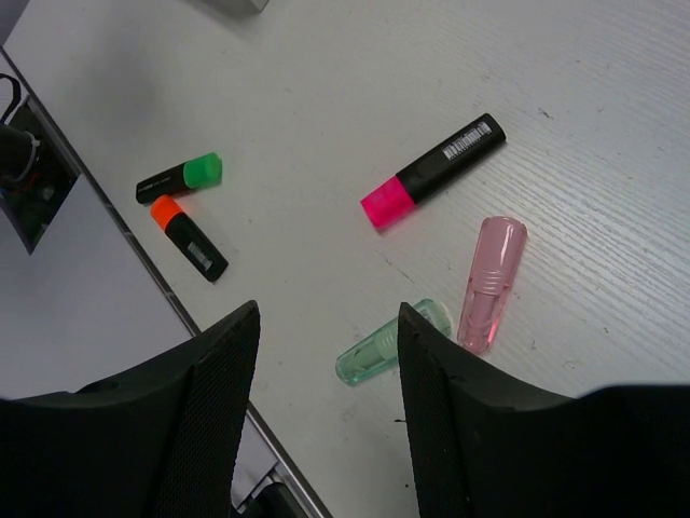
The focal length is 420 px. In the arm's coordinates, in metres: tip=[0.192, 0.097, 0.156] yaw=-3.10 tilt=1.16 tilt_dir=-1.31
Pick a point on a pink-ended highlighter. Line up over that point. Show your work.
Pink-ended highlighter: pixel (499, 248)
Where the gripper would land: (433, 336)
Error right in the image ~ 0.047 m
Error up in the image ~ 0.051 m
Image right, in the arm's axes = (cos(yaw), sin(yaw)) = (cos(-3.10), sin(-3.10)) = (-0.999, -0.042)
Image up, in the arm's axes = (-sin(yaw), cos(yaw)) = (0.042, -0.999)
Move = error right * image right + error up * image up = 0.047 * (-0.999, -0.042) + 0.051 * (0.042, -0.999) = (-0.045, -0.053) m
Target = tip + move = (0.192, 0.097) + (-0.045, -0.053) = (0.147, 0.044) m
Length of the move = sqrt((-0.045)**2 + (-0.053)**2) = 0.070 m
Lined up to begin with (within 0.02 m)? 0.070 >= 0.02, so no
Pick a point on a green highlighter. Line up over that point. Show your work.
Green highlighter: pixel (202, 172)
Where the gripper would land: (433, 336)
Error right in the image ~ -0.202 m
Error up in the image ~ 0.150 m
Image right, in the arm's axes = (cos(yaw), sin(yaw)) = (cos(-3.10), sin(-3.10)) = (-0.999, -0.042)
Image up, in the arm's axes = (-sin(yaw), cos(yaw)) = (0.042, -0.999)
Move = error right * image right + error up * image up = -0.202 * (-0.999, -0.042) + 0.150 * (0.042, -0.999) = (0.208, -0.141) m
Target = tip + move = (0.192, 0.097) + (0.208, -0.141) = (0.400, -0.044) m
Length of the move = sqrt(0.208**2 + (-0.141)**2) = 0.251 m
Lined up to begin with (within 0.02 m)? 0.251 >= 0.02, so no
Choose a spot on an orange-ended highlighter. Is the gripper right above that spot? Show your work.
Orange-ended highlighter: pixel (176, 223)
Where the gripper would land: (433, 336)
Error right in the image ~ -0.228 m
Error up in the image ~ 0.104 m
Image right, in the arm's axes = (cos(yaw), sin(yaw)) = (cos(-3.10), sin(-3.10)) = (-0.999, -0.042)
Image up, in the arm's axes = (-sin(yaw), cos(yaw)) = (0.042, -0.999)
Move = error right * image right + error up * image up = -0.228 * (-0.999, -0.042) + 0.104 * (0.042, -0.999) = (0.232, -0.094) m
Target = tip + move = (0.192, 0.097) + (0.232, -0.094) = (0.424, 0.003) m
Length of the move = sqrt(0.232**2 + (-0.094)**2) = 0.250 m
Lined up (within 0.02 m)? 0.250 >= 0.02, so no
